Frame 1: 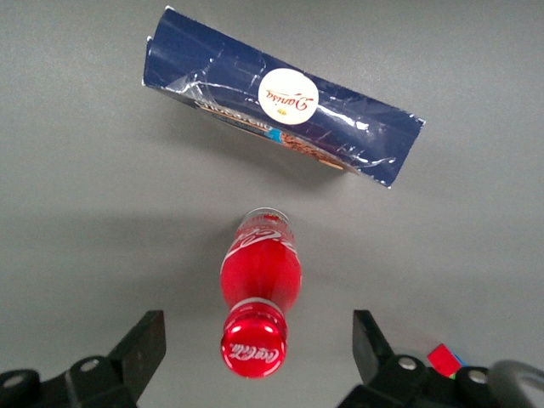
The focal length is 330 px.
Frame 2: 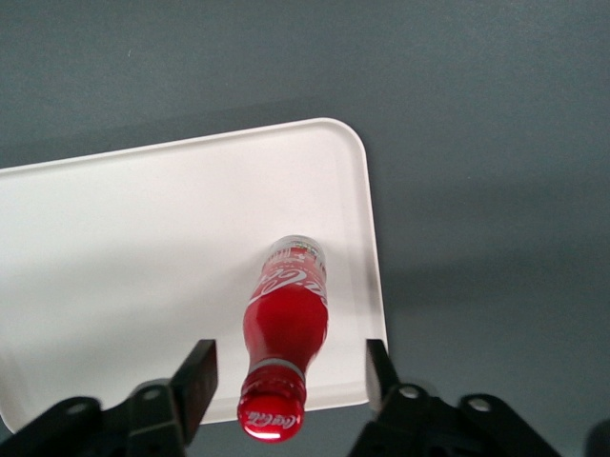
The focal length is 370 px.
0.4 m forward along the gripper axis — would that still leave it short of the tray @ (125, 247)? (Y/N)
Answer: N
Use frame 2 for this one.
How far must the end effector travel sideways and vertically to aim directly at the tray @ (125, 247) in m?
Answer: left 0.15; up 0.02
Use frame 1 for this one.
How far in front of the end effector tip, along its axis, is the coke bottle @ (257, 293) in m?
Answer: 0.01
